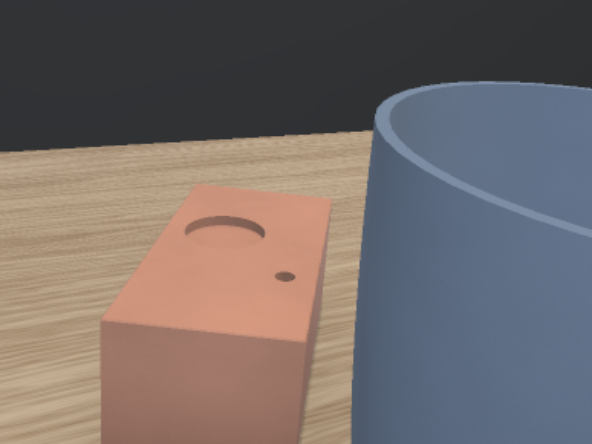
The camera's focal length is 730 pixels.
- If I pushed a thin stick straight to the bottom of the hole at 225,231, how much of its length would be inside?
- 0.5 centimetres.
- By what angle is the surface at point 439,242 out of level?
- 90 deg.
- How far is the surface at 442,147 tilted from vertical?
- 1 deg.
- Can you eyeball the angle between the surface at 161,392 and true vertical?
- 0 deg.
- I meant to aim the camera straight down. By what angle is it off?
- 66 deg.
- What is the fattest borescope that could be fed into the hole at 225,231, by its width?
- 3.4 centimetres.
